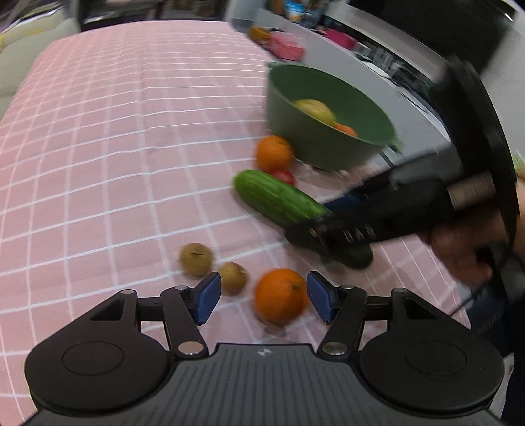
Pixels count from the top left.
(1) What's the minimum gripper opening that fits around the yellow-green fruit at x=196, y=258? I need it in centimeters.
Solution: 2.6
